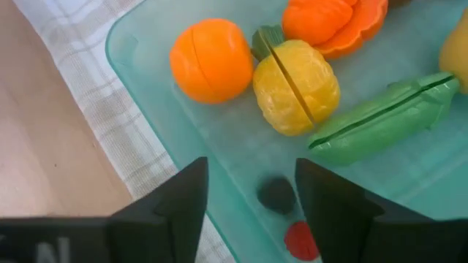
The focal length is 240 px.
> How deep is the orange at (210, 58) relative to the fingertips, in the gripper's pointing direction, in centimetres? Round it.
5 cm
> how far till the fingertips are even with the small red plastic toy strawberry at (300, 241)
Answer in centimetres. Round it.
2 cm
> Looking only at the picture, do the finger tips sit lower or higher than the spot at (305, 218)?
higher
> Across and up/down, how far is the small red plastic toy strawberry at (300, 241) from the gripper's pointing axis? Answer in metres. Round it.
right by 0.03 m, down by 0.07 m
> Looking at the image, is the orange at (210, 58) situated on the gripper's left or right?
left
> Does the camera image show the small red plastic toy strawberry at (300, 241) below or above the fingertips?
below
